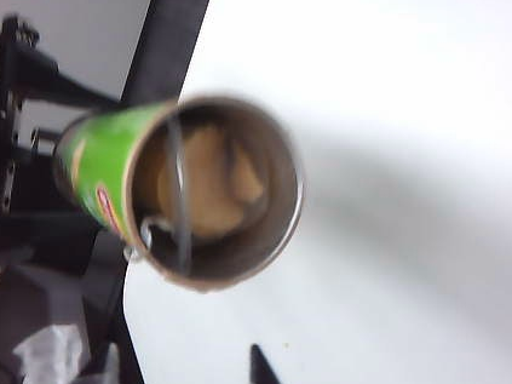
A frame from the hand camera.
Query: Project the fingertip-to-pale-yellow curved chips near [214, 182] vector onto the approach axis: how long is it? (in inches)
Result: 4.2
